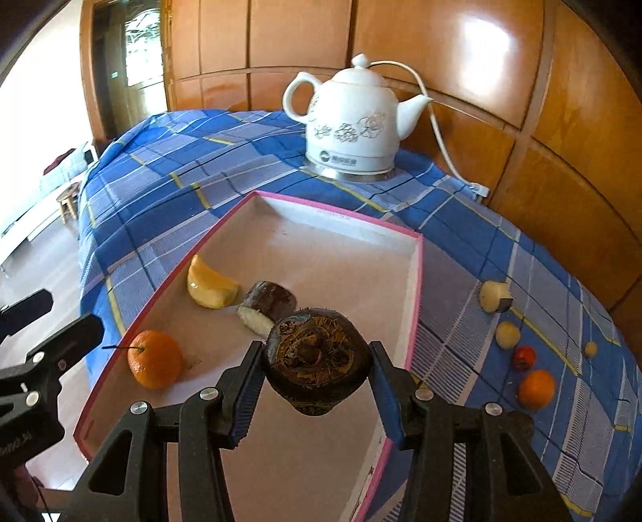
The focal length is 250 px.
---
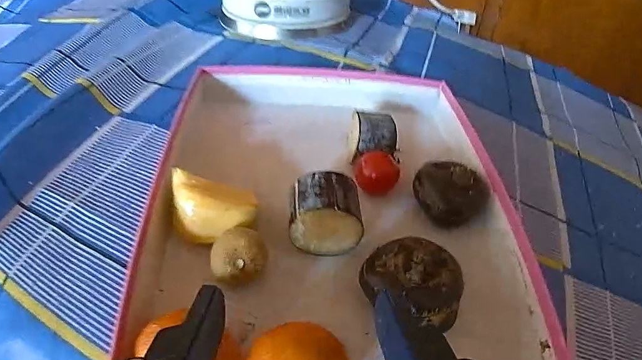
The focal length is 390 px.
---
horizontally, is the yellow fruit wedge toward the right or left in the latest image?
left
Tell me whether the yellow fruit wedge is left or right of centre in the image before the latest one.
left
